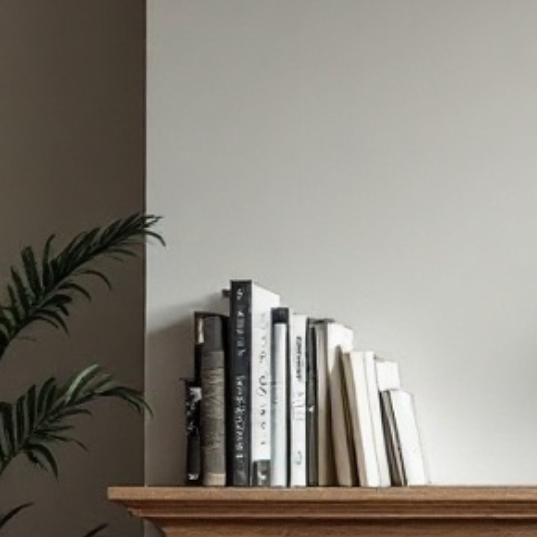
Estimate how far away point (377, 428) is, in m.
3.424
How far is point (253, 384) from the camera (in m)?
3.383
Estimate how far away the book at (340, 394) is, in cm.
342.8
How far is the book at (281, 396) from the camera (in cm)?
341.4
